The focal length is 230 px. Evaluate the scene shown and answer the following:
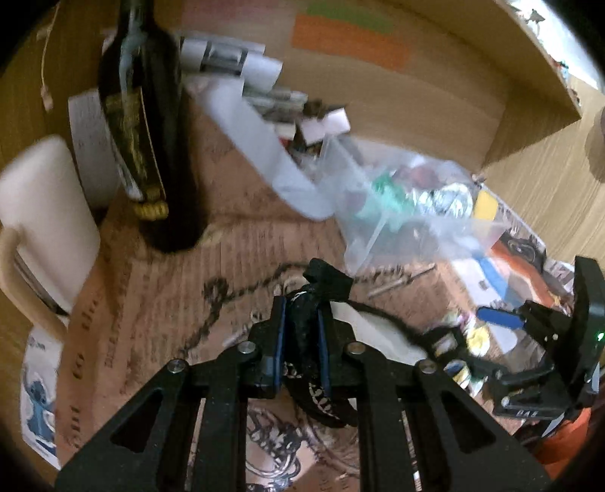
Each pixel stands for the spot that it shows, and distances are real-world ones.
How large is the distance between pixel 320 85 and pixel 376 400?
0.40 m

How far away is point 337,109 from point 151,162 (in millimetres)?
262

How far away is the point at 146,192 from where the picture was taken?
15.7 cm

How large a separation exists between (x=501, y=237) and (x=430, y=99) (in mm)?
307

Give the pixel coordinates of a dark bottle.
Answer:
[151,125]

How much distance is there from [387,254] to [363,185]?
6.9 centimetres

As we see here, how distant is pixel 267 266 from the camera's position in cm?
21.1

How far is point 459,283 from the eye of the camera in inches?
9.07

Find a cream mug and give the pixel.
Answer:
[45, 212]

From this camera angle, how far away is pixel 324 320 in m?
0.10

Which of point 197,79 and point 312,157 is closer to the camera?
point 197,79

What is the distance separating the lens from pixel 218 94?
0.19 meters

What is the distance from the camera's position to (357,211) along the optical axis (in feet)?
0.67

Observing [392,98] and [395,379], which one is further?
[392,98]

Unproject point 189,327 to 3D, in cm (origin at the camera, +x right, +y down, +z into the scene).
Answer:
(-8.5, 6.2, 15.3)

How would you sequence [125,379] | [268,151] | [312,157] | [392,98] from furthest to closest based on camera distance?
[392,98], [312,157], [268,151], [125,379]

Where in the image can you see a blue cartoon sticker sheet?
(38,394)

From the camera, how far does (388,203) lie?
22.2 cm

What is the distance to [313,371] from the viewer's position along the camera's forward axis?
95mm

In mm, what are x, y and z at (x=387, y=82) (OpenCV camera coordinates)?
(149, -284, 315)
